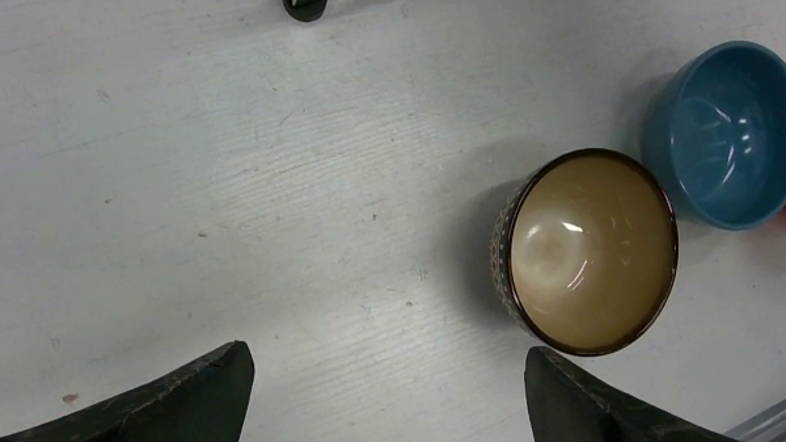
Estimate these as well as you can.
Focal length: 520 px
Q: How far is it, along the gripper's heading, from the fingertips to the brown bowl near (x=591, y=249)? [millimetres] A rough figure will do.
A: 150 millimetres from the fingertips.
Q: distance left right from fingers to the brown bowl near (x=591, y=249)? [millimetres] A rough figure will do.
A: 123 millimetres to the right, more or less.
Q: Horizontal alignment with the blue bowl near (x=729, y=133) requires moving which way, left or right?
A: Right, no doubt.
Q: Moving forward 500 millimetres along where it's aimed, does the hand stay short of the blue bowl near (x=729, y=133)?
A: No.
